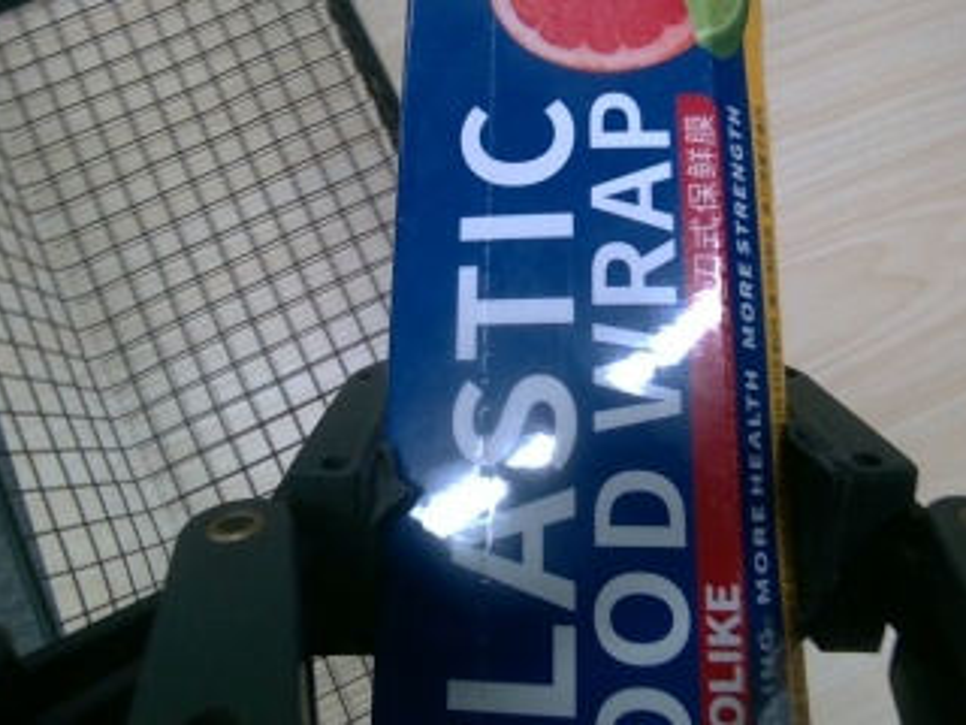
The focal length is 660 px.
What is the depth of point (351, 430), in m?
0.08
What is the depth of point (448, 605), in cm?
7.6
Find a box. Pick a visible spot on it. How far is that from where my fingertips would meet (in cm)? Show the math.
Where the fingertips would meet: at (563, 406), depth: about 11.4 cm
Box: at (590, 599), depth: about 7.4 cm
Forward = object depth - fingertip depth = 7.4 - 11.4 = -4.0 cm
Right of the fingertips: about 0.0 cm
Down from the fingertips: about 1.9 cm
Total distance = sqrt(forward^2 + right^2 + down^2) = sqrt((-4.0)^2 + 0.0^2 + 1.9^2) = 4.4 cm
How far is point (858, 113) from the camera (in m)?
0.28
